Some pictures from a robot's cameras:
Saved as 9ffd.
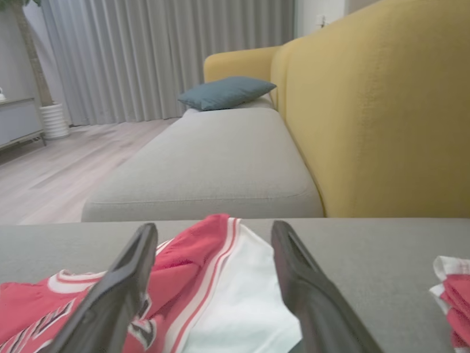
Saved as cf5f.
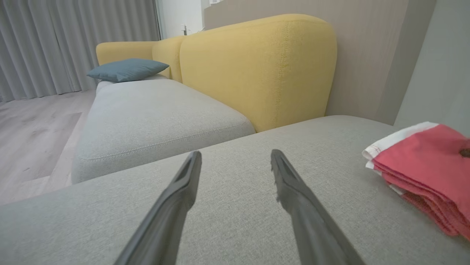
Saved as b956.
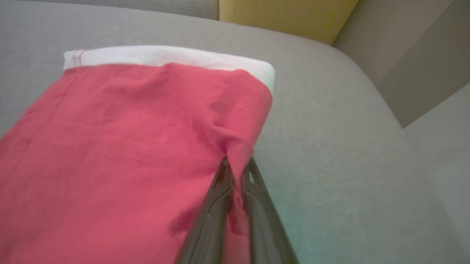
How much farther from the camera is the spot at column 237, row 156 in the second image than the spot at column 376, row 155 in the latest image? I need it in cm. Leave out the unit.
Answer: 15
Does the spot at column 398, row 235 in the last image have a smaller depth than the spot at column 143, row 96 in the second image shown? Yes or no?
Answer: Yes
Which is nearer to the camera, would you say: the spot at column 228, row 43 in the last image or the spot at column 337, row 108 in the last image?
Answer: spot at column 337, row 108 in the last image
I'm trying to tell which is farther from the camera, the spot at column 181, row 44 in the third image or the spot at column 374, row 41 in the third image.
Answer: spot at column 374, row 41 in the third image
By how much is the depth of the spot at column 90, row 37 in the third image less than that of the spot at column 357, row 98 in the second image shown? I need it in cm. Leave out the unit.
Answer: 46
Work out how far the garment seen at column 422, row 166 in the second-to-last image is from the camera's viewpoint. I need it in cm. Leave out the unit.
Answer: 22
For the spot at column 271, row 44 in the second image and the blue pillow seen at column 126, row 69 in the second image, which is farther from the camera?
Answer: blue pillow seen at column 126, row 69 in the second image
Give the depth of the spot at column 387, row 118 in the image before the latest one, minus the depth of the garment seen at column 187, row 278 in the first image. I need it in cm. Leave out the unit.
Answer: 43
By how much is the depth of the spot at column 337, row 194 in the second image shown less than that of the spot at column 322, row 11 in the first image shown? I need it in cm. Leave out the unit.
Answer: 186
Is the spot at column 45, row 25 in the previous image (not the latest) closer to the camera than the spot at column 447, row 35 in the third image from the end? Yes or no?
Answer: No
